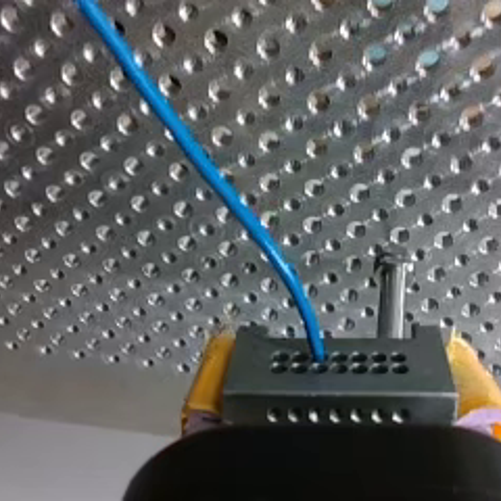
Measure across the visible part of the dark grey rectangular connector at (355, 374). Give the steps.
Real size ≈ 4.0 cm
Edges: (228, 374), (449, 374)
Size in the image = 449 - 228 = 221 px
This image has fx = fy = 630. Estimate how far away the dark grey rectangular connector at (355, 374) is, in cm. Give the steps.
Distance = focal length * real size / size in the image = 630 * 4.0 / 221 = 11.4 cm
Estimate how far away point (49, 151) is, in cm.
28.2
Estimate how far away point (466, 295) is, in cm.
30.5
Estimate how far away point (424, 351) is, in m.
0.121
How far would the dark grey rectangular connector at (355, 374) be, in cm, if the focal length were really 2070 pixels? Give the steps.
Distance = focal length * real size / size in the image = 2070 * 4.0 / 221 = 37.5 cm
